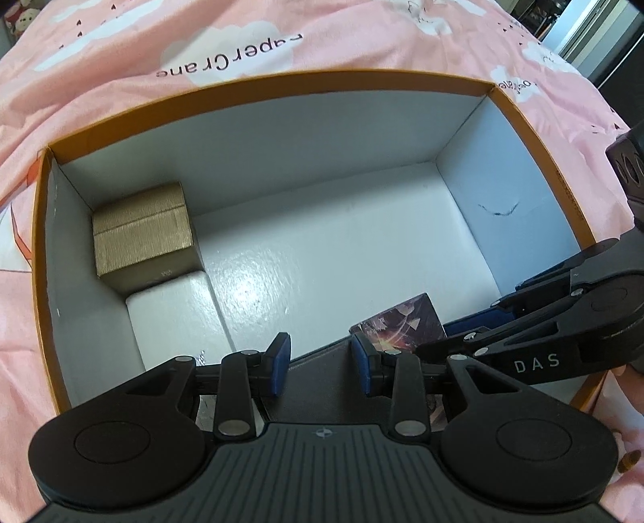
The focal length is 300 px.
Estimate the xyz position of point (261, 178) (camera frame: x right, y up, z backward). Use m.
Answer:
(-0.041, 0.061, -0.195)

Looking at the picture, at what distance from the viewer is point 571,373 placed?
7.4 centimetres

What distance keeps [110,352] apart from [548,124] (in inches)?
24.10

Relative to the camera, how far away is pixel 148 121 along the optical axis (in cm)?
10.8

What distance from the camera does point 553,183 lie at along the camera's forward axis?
164 mm

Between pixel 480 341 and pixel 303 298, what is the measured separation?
0.119 metres

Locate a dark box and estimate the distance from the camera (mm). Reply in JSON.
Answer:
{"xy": [322, 386], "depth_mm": 124}

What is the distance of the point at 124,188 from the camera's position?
0.136 m

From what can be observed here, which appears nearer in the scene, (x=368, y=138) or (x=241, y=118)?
(x=241, y=118)

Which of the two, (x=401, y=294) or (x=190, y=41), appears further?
(x=190, y=41)

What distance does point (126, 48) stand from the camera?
0.192 metres

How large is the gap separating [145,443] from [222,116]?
0.453 feet

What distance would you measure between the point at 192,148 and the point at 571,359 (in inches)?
7.57

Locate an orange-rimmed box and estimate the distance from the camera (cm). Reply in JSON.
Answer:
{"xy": [249, 87], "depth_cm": 11.9}

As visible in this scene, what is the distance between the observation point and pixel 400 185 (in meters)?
0.253

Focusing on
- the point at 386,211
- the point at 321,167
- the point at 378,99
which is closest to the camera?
the point at 378,99

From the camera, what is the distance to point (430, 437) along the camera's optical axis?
5.7 cm

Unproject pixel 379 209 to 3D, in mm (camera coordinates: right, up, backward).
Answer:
(47, 48, -241)

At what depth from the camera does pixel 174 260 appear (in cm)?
14.8
